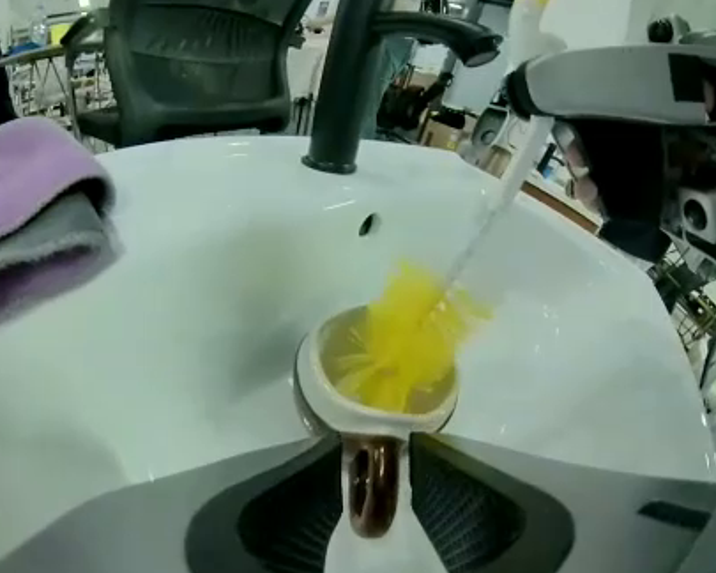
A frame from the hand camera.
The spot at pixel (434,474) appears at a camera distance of 0.08 metres.
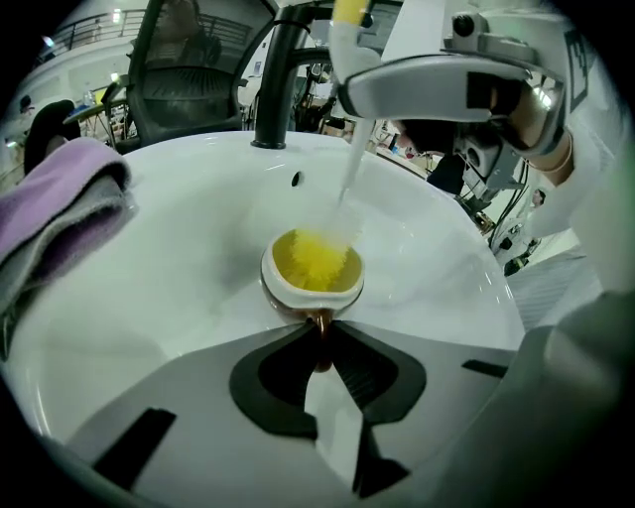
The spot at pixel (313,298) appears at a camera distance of 0.10 metres.
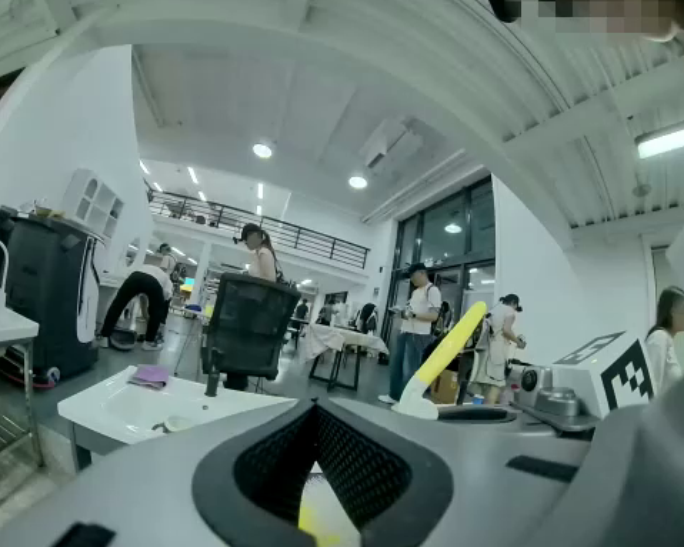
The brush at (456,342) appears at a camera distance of 0.15 metres.
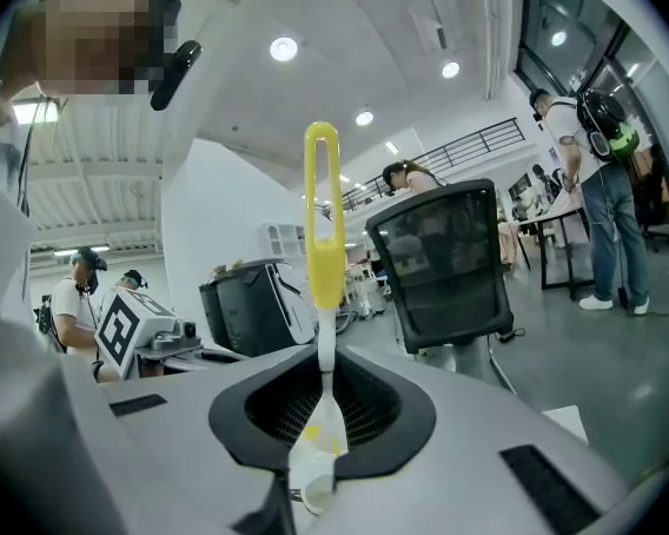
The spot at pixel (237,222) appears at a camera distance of 2.55 metres.
